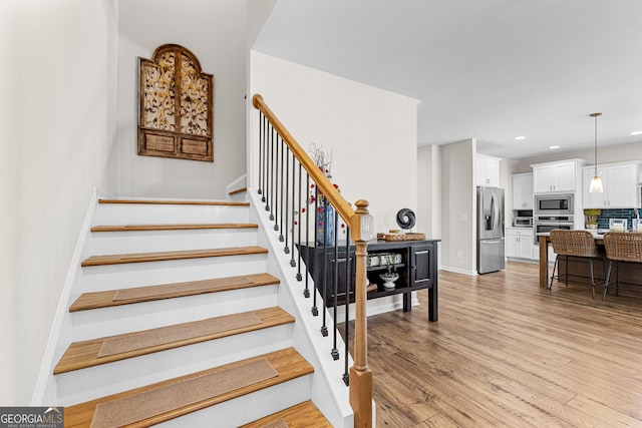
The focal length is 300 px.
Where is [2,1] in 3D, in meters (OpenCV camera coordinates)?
(-0.90, -0.60, 0.86)

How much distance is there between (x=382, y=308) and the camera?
355cm

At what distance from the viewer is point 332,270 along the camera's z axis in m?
2.57

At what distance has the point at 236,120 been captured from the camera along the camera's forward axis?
4.13 meters

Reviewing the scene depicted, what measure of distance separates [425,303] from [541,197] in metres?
5.15

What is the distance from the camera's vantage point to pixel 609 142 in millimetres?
6164

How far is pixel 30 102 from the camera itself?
1.06m

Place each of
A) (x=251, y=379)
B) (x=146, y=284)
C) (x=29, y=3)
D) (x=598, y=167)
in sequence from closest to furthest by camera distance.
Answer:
(x=29, y=3)
(x=251, y=379)
(x=146, y=284)
(x=598, y=167)

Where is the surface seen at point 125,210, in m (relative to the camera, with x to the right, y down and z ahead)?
(-1.39, -0.02, 2.17)

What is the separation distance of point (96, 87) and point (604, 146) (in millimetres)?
8880

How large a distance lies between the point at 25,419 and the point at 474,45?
3501 millimetres

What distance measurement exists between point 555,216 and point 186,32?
7.85m

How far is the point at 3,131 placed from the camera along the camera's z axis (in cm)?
87

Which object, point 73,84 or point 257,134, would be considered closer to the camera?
point 73,84

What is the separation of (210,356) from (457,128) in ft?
16.5

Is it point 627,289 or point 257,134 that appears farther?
point 627,289

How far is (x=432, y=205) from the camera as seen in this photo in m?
6.21

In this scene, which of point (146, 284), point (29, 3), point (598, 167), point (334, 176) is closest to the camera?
point (29, 3)

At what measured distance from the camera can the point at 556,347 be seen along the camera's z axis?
2600mm

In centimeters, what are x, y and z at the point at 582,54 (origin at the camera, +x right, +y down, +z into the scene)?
(234, -143, 273)

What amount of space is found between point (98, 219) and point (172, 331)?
1.08m

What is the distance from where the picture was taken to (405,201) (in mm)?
3793

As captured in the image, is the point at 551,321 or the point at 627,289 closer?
the point at 551,321
